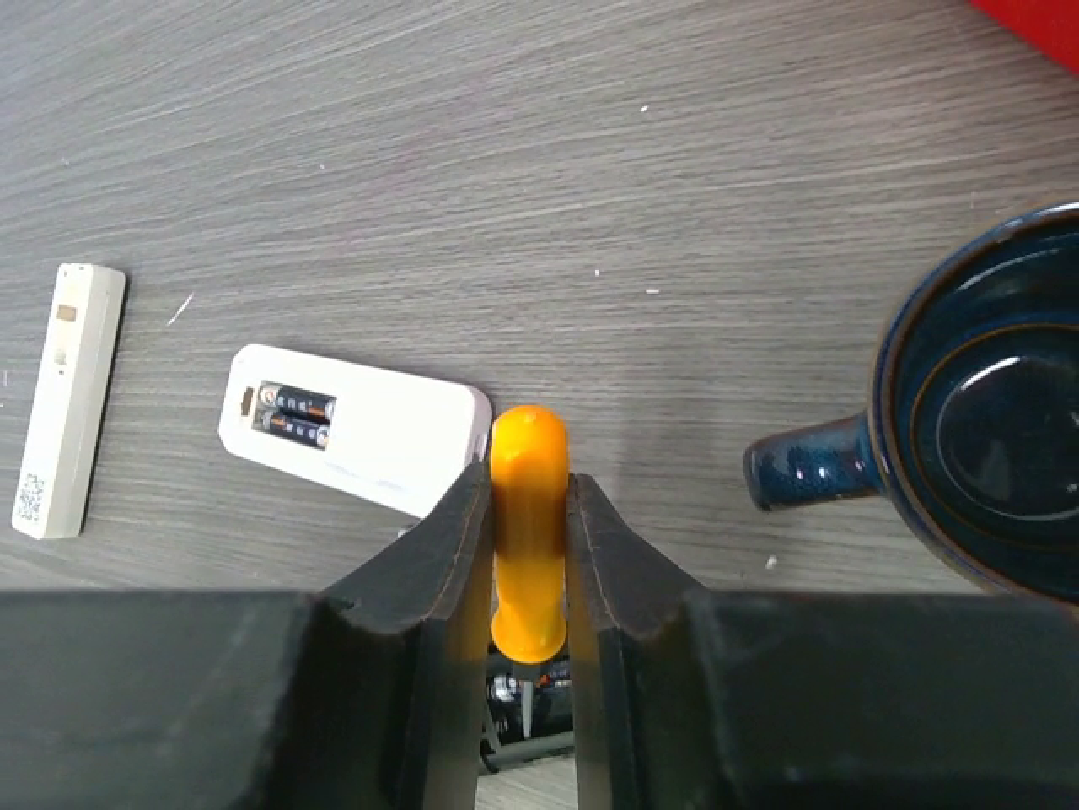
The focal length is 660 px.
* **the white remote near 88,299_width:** 1.5 inches.
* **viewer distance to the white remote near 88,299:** 13.7 inches.
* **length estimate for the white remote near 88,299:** 5.8 inches.
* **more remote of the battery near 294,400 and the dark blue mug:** The battery.
